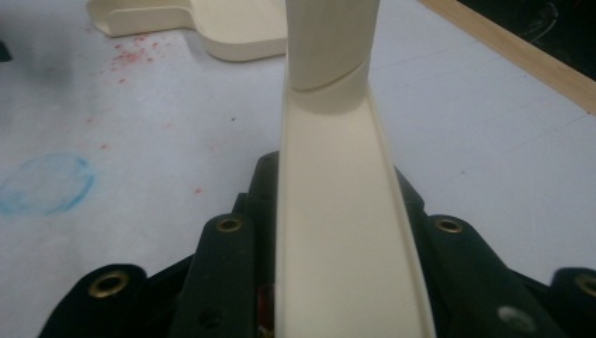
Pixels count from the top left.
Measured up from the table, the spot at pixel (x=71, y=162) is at 0 centimetres.
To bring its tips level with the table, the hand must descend 6 centimetres.
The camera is 15 centimetres above the table.
